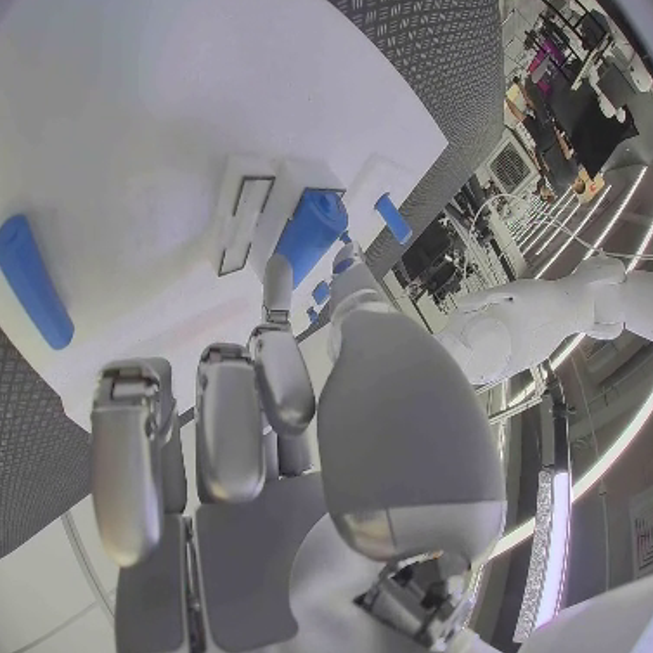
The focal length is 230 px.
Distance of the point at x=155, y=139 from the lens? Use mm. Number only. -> 58
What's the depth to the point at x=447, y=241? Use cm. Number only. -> 156.5
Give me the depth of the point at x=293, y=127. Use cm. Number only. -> 9.8
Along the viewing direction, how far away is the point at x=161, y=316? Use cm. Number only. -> 12.7
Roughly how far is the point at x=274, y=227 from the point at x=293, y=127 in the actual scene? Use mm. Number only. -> 46
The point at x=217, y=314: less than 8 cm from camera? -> No
